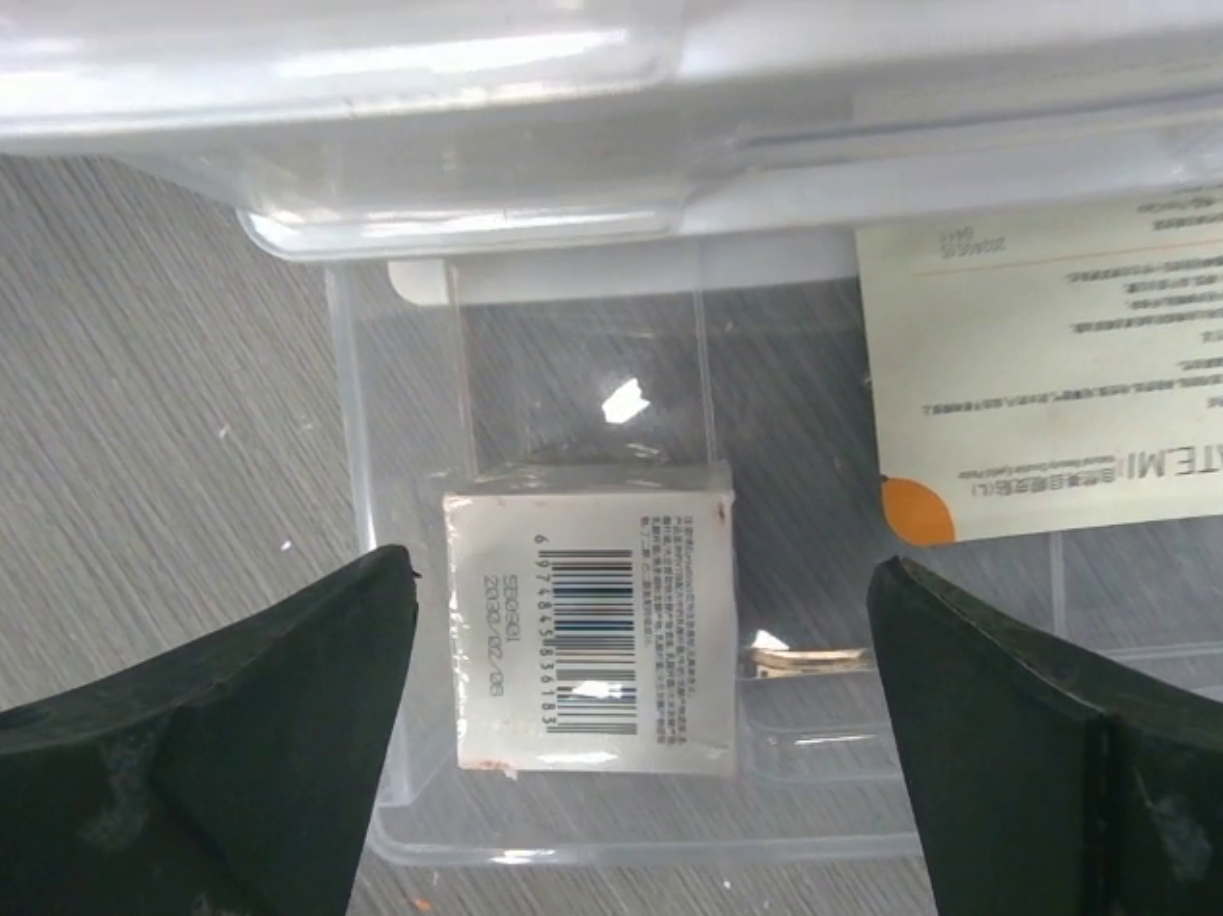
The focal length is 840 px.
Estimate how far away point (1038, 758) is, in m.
0.085
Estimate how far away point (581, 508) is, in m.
0.158
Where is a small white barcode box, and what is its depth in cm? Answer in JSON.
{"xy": [595, 635], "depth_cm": 16.1}
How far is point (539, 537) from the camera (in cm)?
15.9
